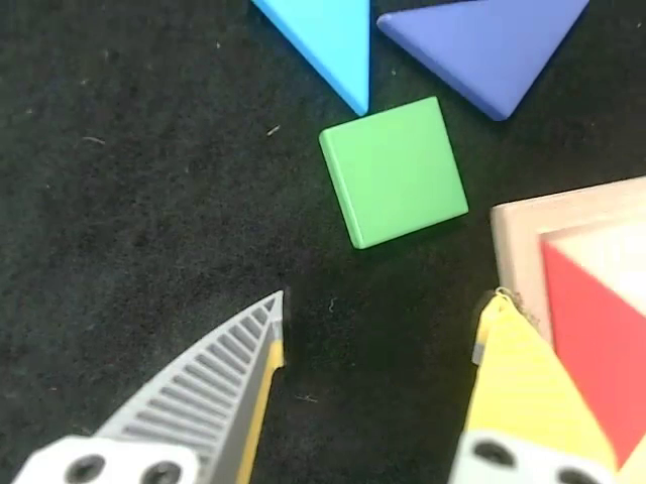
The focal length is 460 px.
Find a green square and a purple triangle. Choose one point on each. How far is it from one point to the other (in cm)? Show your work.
Green square: at (396, 171), depth ≈ 13.1 cm
Purple triangle: at (486, 46), depth ≈ 13.1 cm
Offset across the image ≈ 4.4 cm
Depth offset = 13.1 - 13.1 = 0.0 cm
Distance = sqrt(offset across the image^2 + depth offset^2) = sqrt(4.4^2 + 0.0^2) = 4.4 cm
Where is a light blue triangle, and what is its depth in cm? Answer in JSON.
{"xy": [323, 36], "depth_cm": 12.5}
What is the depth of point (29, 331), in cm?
13.2
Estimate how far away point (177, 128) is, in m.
0.131
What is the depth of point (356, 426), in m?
0.145
